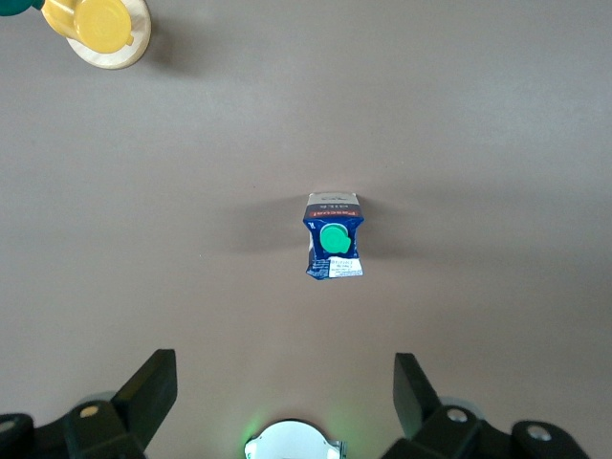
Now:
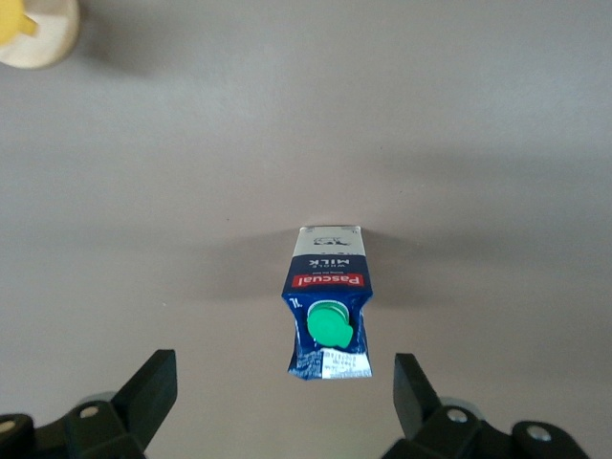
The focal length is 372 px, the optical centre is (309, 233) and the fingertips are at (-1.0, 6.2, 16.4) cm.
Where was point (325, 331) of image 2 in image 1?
[332, 242]
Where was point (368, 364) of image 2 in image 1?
[360, 267]
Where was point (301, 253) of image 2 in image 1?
[313, 203]
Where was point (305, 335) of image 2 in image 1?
[318, 247]
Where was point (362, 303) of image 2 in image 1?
[357, 225]
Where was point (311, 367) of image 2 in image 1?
[321, 270]
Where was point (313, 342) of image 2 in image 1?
[323, 252]
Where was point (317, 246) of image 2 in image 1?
[324, 200]
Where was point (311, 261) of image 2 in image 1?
[321, 206]
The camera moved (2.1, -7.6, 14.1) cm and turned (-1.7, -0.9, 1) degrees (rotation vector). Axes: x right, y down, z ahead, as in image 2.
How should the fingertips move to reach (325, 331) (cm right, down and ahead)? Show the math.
Match in image 1: (332, 242)
Lens distortion: small
Without the rotation = (332, 242) rotated by (1.7, 0.9, -1) degrees = (338, 231)
Disparity in y = 231 - 331 = -100 px
Pixels from centre = 231 - 233 = -2 px
Depth = (focal length * move down - pixels from centre * move ahead) / disparity = (372 * (-7.6) - (-2) * 14.1) / (-100) = (-2827.2 - (-28.2)) / (-100) = -2799 / (-100) = 28.0 cm
Right of the camera = (x - centre x) * depth / focal length = (325 - 309) * 28.0 / 372 = 1.2 cm
Down from the camera = (y - centre y) * depth / focal length = (331 - 233) * 28.0 / 372 = 7.4 cm
Offset = (right, down, depth) - fingertips = (1.2, 7.4, 28.0) - (-1.0, 6.2, 16.4) = (2.2, 1.2, 11.6) cm
Between the fingers? no
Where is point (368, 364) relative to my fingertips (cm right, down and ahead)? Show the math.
Match in image 1: (360, 267)
Lens distortion: small
Without the rotation = (360, 267) rotated by (1.7, 0.9, -1) degrees = (366, 255)
Disparity in y = 255 - 364 = -109 px
Pixels from centre = 255 - 233 = 22 px
Depth = (focal length * move down - pixels from centre * move ahead) / disparity = (372 * (-7.6) - 22 * 14.1) / (-109) = (-2827.2 - 310.2) / (-109) = -3137.4 / (-109) = 28.8 cm
Right of the camera = (x - centre x) * depth / focal length = (368 - 309) * 28.8 / 372 = 4.6 cm
Down from the camera = (y - centre y) * depth / focal length = (364 - 233) * 28.8 / 372 = 10.1 cm
Offset = (right, down, depth) - fingertips = (4.6, 10.1, 28.8) - (-1.0, 6.2, 16.4) = (5.6, 3.9, 12.4) cm
Between the fingers? no
